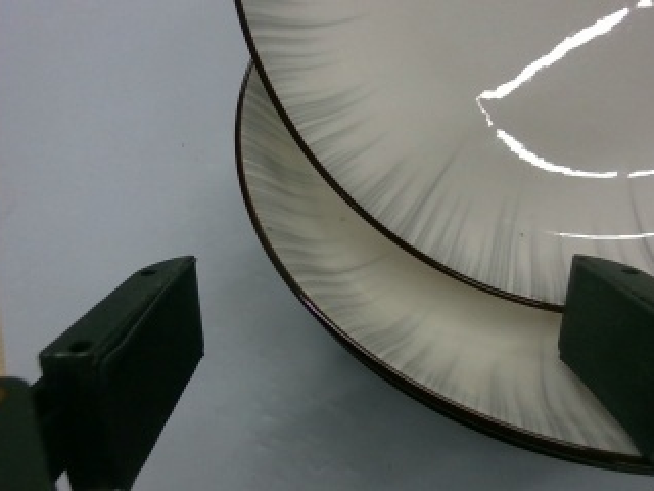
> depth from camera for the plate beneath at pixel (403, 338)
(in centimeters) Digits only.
9.7
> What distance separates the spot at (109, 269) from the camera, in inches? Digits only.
6.2
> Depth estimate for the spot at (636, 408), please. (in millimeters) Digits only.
65
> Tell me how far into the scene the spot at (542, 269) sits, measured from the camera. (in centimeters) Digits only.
9.7
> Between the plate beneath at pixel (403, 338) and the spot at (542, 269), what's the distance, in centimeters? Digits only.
3.5
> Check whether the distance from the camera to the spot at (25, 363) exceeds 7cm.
Yes.
